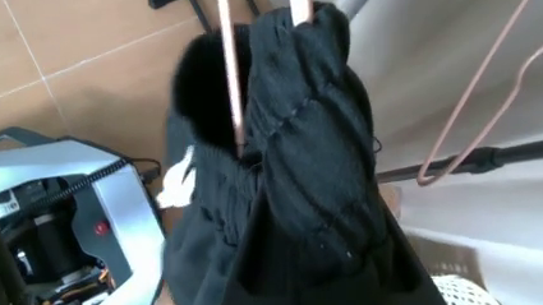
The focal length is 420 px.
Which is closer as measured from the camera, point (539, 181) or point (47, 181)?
point (539, 181)

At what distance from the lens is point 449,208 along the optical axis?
1105mm

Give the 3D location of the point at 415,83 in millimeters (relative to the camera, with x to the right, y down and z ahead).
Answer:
(338, -160, 967)

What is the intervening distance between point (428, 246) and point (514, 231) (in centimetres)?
49.9

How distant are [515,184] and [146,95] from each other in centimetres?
102.6

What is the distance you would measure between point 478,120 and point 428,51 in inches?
7.23

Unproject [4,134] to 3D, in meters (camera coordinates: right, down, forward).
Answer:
(-0.625, -0.041, 0.977)

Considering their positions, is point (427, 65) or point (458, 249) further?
point (458, 249)

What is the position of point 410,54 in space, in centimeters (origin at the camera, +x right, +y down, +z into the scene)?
(31.3, -21.9, 93.3)

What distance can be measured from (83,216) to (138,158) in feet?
1.011

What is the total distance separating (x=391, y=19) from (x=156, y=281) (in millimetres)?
827

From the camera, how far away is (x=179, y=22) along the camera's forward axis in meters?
1.328

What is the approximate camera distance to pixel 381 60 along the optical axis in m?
1.082

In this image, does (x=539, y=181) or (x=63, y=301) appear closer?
(x=539, y=181)

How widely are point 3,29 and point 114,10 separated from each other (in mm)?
316

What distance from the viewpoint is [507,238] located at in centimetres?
89.1

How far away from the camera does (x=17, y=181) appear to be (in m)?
0.935

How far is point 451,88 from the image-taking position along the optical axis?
855mm

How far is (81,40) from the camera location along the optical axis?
4.188 feet

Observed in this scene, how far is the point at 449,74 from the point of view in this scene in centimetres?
83.1

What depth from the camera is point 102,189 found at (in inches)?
38.60
